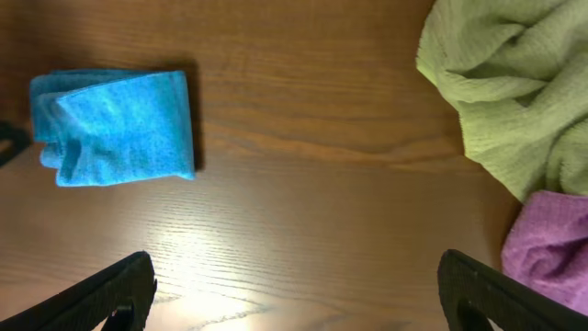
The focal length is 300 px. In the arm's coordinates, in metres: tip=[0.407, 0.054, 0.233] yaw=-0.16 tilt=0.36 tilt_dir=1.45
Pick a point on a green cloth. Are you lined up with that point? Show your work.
Green cloth: pixel (503, 54)
Spot straight below the gripper: (295, 180)
Gap right in the picture ≈ 0.202 m
Gap up in the picture ≈ 0.128 m
Picture right, in the arm's axes = (cos(yaw), sin(yaw)) = (cos(-0.16), sin(-0.16)) = (0.987, -0.159)
Picture up, in the arm's axes = (-sin(yaw), cos(yaw)) = (0.159, 0.987)
Move = gap right × picture right + gap up × picture up = 0.202 × (0.987, -0.159) + 0.128 × (0.159, 0.987) = (0.220, 0.094) m
Goal = tip + move = (0.407, 0.054) + (0.220, 0.094) = (0.627, 0.148) m
Distance to move = √(0.220² + 0.094²) = 0.239 m
Lined up (within 0.02 m)? 0.239 ≥ 0.02, so no
